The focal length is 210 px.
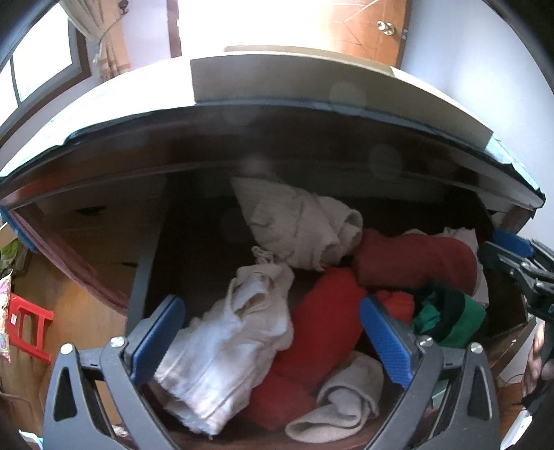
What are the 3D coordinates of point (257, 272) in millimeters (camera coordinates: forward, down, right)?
(170, 30, -11)

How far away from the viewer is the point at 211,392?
92mm

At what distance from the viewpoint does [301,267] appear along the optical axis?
197 millimetres

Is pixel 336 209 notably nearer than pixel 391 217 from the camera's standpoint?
Yes

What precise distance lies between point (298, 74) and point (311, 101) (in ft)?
0.069

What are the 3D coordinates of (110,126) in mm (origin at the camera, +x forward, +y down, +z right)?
(102, -77, -113)

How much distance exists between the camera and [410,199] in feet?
0.920

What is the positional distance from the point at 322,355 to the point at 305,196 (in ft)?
0.449

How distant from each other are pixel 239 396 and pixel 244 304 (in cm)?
6.1

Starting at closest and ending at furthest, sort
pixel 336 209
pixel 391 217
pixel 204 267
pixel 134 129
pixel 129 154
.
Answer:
pixel 134 129 < pixel 129 154 < pixel 336 209 < pixel 204 267 < pixel 391 217

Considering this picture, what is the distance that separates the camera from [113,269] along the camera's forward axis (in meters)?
0.379

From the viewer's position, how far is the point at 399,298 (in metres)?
0.154

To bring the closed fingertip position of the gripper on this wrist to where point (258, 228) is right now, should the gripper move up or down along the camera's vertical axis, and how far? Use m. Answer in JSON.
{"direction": "up", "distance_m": 0.042}

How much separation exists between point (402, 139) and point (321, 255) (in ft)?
0.387

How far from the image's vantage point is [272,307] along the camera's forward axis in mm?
140

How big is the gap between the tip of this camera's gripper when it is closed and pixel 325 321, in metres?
0.054

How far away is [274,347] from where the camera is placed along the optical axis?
0.124 meters

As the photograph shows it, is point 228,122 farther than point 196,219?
No

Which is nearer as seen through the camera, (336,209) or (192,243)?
(336,209)

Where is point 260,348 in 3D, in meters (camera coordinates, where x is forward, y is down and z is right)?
(0.117, 0.068, -0.007)

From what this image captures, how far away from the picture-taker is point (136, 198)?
21.6 centimetres

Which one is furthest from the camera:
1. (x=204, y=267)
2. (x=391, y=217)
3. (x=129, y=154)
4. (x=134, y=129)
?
(x=391, y=217)

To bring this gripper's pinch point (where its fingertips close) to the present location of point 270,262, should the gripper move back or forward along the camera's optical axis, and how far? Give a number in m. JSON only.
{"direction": "forward", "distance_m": 0.066}

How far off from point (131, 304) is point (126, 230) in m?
0.210

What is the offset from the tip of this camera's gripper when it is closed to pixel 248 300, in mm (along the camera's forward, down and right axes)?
(5, 8, -15)

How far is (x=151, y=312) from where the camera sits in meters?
0.117

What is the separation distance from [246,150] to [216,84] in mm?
53
